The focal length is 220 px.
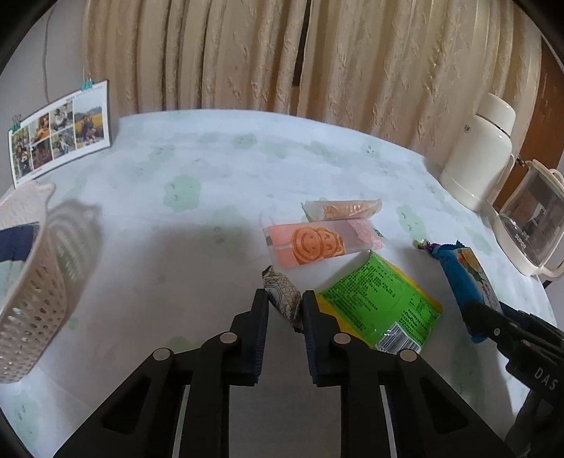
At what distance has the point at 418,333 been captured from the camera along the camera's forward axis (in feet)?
0.403

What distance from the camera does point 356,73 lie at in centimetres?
66.9

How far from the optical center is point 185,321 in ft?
0.403

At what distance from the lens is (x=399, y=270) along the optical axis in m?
0.172

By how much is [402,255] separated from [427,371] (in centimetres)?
16.3

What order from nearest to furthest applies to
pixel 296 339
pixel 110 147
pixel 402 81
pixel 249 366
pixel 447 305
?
1. pixel 249 366
2. pixel 296 339
3. pixel 447 305
4. pixel 110 147
5. pixel 402 81

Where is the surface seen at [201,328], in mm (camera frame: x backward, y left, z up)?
(-121, 51, -62)

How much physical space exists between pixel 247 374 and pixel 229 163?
10.26 inches

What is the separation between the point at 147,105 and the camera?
68.8cm

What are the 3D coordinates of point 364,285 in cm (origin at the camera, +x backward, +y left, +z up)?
(-14.7, -6.0, -4.0)

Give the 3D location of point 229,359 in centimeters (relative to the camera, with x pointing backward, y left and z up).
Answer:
(-6.7, 1.9, -4.7)

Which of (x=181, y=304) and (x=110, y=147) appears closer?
(x=181, y=304)

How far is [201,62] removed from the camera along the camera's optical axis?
585 mm

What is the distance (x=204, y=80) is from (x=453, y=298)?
2.922 ft

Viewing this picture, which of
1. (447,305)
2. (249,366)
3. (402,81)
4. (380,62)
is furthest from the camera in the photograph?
(402,81)

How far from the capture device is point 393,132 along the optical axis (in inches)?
32.61

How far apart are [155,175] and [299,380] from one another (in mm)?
268

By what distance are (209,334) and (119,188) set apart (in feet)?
0.716

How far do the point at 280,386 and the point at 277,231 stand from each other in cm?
12.3

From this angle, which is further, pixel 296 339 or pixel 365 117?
pixel 365 117

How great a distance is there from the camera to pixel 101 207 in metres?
0.187

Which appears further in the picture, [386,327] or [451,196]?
[451,196]

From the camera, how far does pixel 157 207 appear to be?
0.199 metres
